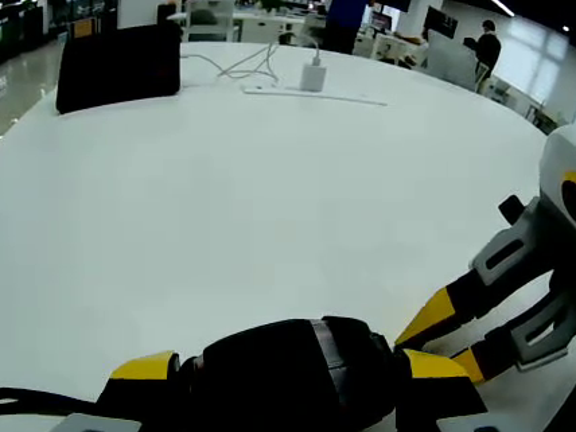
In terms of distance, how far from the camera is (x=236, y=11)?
268.3 cm

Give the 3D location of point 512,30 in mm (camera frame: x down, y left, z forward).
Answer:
(-3603, -4250, 3331)

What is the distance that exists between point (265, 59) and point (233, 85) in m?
0.27

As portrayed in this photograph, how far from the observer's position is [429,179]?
0.34m

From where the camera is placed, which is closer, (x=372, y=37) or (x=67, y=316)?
(x=67, y=316)

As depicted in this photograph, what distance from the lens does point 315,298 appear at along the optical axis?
187mm

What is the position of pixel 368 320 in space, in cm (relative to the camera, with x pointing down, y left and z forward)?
(7.1, -5.3, 17.8)

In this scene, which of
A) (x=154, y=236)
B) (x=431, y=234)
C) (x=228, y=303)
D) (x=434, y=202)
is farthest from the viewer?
(x=434, y=202)

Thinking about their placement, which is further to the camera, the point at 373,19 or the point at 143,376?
the point at 373,19

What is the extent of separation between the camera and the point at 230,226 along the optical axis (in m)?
0.23

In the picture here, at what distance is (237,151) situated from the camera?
310 mm

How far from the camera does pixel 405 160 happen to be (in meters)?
0.36

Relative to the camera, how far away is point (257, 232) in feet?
0.74

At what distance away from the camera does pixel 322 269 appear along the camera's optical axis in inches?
8.12

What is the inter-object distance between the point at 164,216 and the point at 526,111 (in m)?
5.70

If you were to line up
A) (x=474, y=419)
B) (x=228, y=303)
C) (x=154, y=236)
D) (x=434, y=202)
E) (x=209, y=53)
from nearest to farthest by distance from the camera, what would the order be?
1. (x=474, y=419)
2. (x=228, y=303)
3. (x=154, y=236)
4. (x=434, y=202)
5. (x=209, y=53)

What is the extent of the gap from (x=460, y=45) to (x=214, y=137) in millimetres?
1542

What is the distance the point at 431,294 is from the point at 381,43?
148.69 inches

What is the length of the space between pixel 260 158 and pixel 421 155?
24.2 centimetres

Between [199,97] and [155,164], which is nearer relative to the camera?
[155,164]

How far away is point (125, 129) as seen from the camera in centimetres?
32.0

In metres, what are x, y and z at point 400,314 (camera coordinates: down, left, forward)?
(0.070, -0.079, 0.184)

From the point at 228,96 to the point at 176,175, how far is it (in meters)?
0.24
